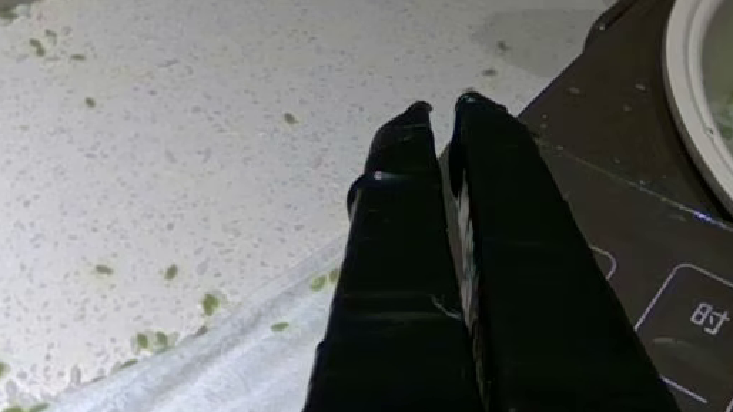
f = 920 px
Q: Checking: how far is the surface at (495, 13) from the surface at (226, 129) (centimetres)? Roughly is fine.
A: About 20 cm.
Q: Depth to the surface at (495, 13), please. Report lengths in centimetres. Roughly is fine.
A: About 59 cm.
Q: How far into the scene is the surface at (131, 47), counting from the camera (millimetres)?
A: Roughly 549 mm.
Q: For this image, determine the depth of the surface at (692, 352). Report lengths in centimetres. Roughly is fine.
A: Roughly 16 cm.
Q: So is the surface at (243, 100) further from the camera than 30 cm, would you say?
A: yes
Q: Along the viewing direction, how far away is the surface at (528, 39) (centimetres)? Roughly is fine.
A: 57 cm or so.
